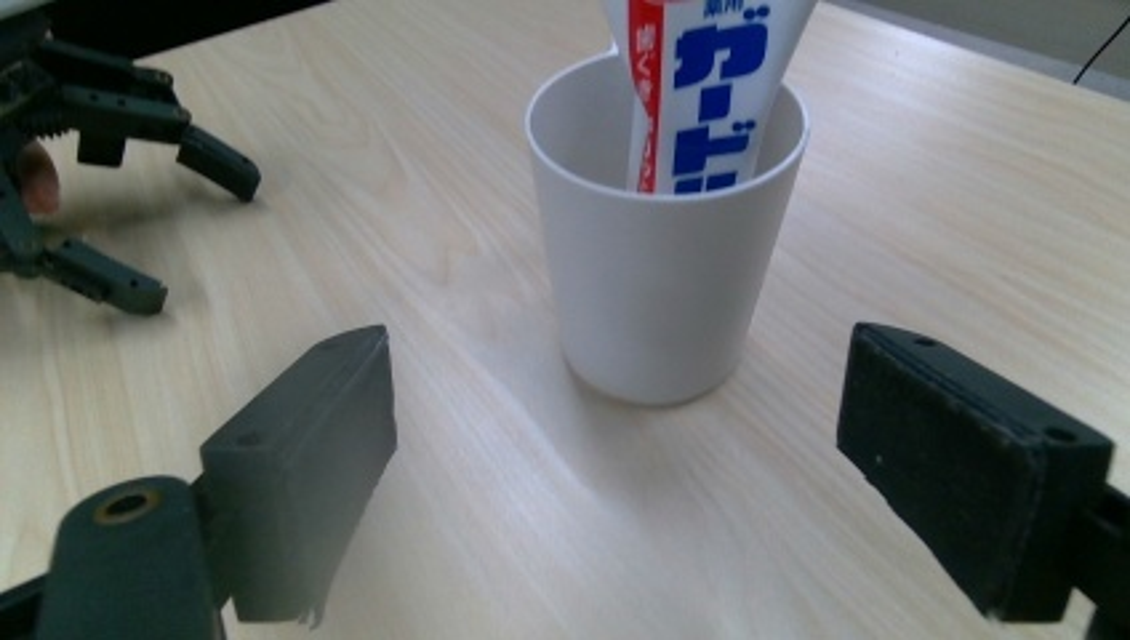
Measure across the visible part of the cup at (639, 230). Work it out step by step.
Real size ~ 6.5 cm
Edge pixels: (543, 213), (771, 255)
Size in pixels = sqrt((771 - 543)**2 + (255 - 213)**2) = 232 px
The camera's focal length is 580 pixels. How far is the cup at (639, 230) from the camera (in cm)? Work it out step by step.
Distance from the camera = focal length * real size / size in pixels = 580 * 6.5 / 232 = 16.2 cm
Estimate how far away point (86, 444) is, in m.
0.216
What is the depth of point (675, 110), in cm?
13.2
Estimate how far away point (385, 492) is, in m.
0.194
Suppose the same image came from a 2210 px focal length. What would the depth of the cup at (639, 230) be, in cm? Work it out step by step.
Distance from the camera = focal length * real size / size in pixels = 2210 * 6.5 / 232 = 61.9 cm
